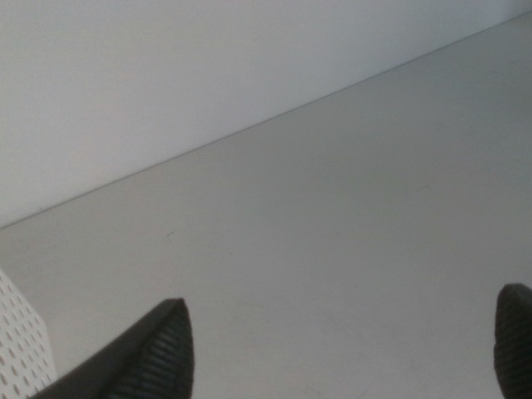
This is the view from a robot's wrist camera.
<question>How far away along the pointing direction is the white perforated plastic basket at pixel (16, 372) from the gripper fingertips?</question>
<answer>19.1cm.</answer>
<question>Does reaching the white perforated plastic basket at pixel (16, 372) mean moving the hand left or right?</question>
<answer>Left.</answer>
